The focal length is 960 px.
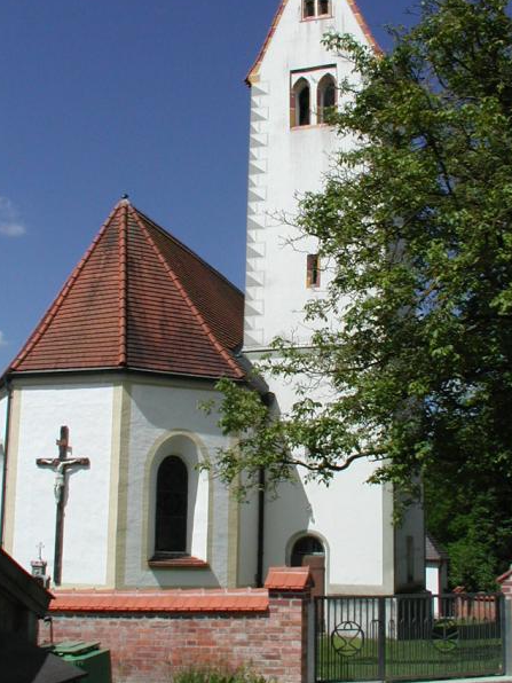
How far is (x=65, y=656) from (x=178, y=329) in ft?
40.9

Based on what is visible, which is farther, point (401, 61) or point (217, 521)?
point (217, 521)

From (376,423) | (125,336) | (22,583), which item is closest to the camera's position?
(22,583)

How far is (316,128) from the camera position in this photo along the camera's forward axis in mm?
23640

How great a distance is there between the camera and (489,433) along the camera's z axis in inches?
593

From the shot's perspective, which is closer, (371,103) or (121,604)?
(121,604)

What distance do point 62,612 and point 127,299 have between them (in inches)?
337

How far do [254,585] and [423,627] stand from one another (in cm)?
791

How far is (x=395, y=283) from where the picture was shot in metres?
15.0

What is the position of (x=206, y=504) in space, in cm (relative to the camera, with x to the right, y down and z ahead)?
(-102, 338, 1992)

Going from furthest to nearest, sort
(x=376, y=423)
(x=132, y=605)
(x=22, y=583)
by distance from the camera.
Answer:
(x=376, y=423)
(x=132, y=605)
(x=22, y=583)

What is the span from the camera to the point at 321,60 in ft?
79.6

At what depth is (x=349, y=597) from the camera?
43.6 feet

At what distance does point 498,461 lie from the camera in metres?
14.9

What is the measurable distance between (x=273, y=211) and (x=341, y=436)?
9.69 m

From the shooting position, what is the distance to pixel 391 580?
20.7 metres

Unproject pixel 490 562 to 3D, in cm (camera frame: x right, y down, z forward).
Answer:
(971, 912, 4013)

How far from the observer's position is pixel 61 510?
62.0ft

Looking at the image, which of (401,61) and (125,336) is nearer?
(401,61)

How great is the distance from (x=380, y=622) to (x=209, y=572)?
7216 mm

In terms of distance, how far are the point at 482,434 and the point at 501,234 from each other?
129 inches

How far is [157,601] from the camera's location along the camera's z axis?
507 inches

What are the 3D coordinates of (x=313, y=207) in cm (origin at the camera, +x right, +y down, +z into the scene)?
(100, -232, 1666)
